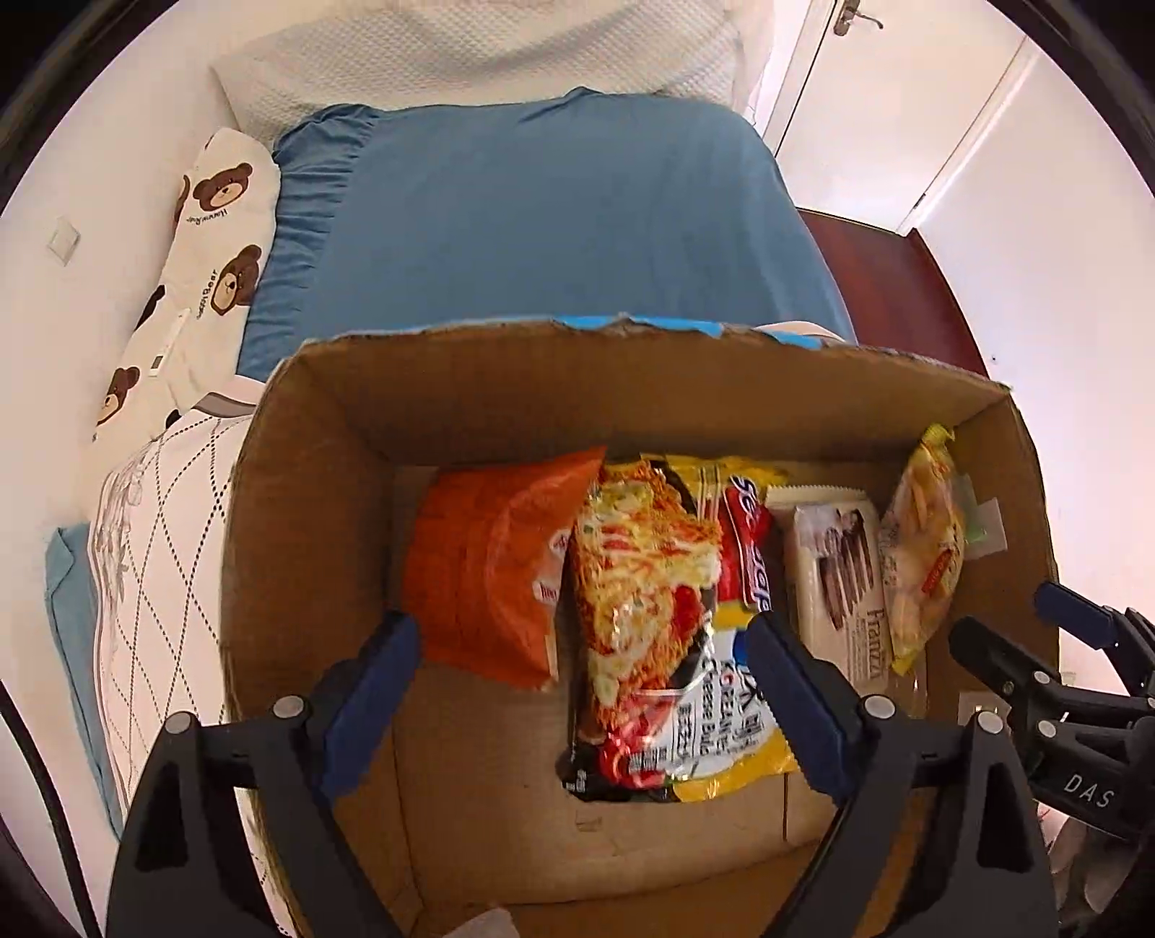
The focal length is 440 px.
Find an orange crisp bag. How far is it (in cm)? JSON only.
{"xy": [491, 532], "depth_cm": 15.0}
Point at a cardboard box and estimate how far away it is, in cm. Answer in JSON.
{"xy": [459, 822], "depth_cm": 16.2}
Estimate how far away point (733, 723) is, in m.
0.163
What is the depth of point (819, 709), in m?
0.070
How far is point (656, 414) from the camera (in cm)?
16.3
